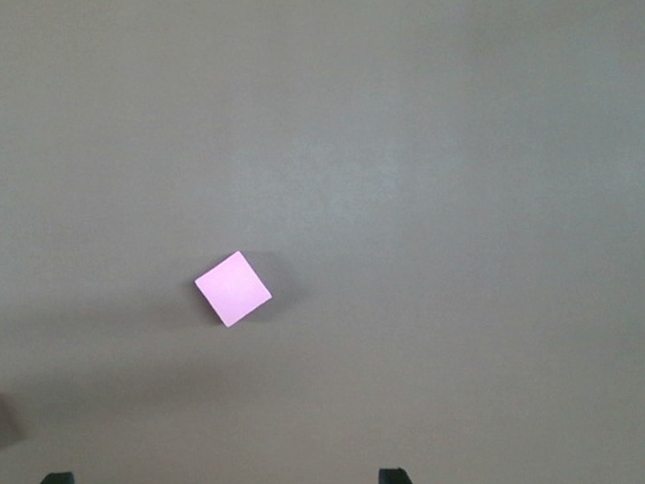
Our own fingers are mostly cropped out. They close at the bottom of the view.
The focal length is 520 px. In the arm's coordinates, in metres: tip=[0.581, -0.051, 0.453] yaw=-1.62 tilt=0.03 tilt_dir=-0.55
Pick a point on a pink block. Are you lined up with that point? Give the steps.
Pink block: at (235, 291)
Spot straight below the gripper: (244, 313)
Offset right in the image ≈ -0.008 m
Offset up in the image ≈ 0.025 m
Image right, in the arm's axes = (cos(yaw), sin(yaw)) = (cos(-1.62), sin(-1.62)) = (-0.049, -0.999)
Image up, in the arm's axes = (-sin(yaw), cos(yaw)) = (0.999, -0.049)
Move = offset right × image right + offset up × image up = -0.008 × (-0.049, -0.999) + 0.025 × (0.999, -0.049) = (0.025, 0.007) m
Goal = tip + move = (0.581, -0.051) + (0.025, 0.007) = (0.606, -0.044) m
Length of the move = √(0.025² + 0.007²) = 0.026 m
Lined up (within 0.02 m)? 0.026 ≥ 0.02, so no
